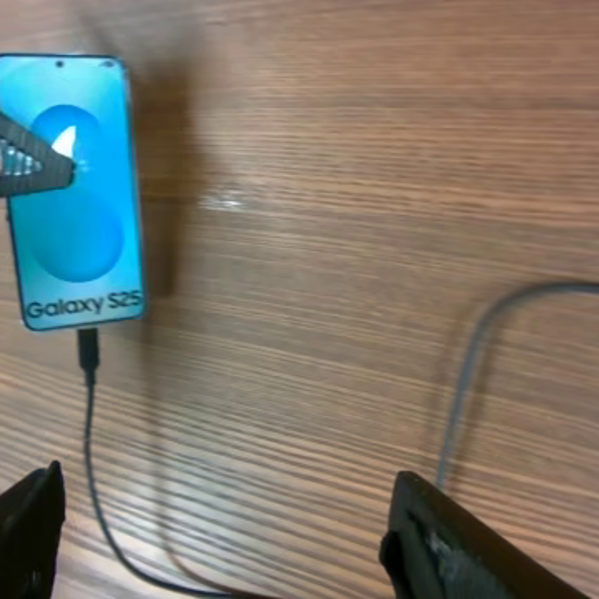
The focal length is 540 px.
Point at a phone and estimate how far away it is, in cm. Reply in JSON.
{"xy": [59, 92], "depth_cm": 27.9}
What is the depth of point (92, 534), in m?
0.36
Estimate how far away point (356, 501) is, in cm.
28.6
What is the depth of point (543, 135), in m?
0.24
